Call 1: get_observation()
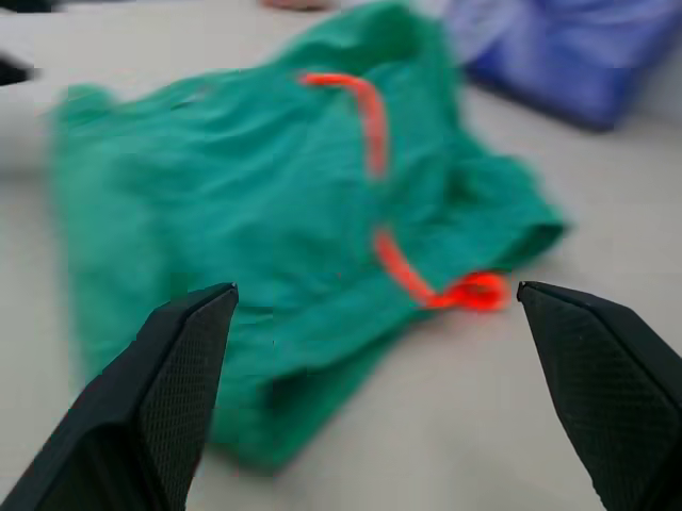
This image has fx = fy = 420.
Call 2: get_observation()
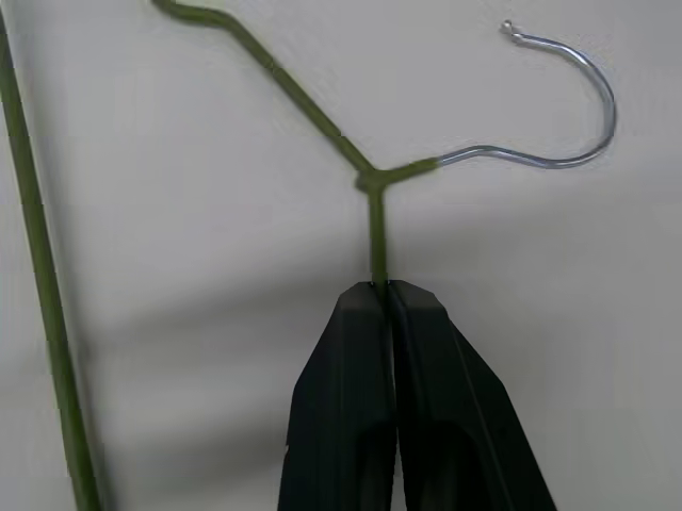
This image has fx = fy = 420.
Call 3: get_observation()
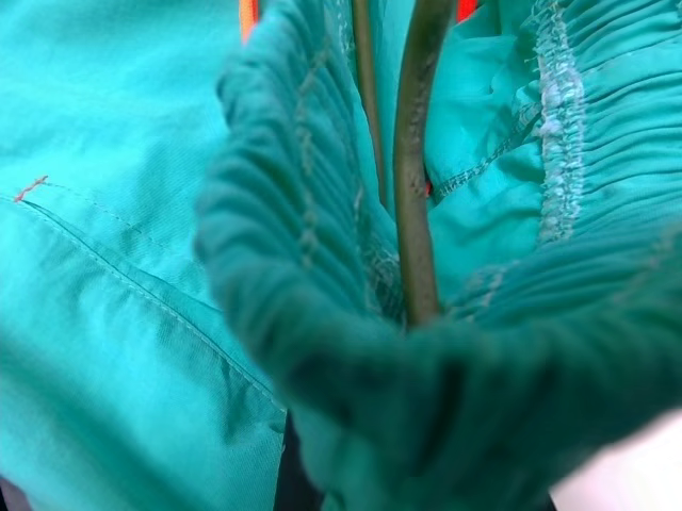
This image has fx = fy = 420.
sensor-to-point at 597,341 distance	2.9 in
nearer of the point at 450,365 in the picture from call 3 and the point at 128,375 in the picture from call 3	the point at 450,365 in the picture from call 3
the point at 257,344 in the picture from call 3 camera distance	2.4 in
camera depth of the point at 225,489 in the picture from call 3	3.8 in
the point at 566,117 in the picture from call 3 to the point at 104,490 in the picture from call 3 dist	5.0 in
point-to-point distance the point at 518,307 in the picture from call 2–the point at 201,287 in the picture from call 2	3.0 in
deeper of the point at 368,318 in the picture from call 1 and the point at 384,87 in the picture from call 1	the point at 384,87 in the picture from call 1
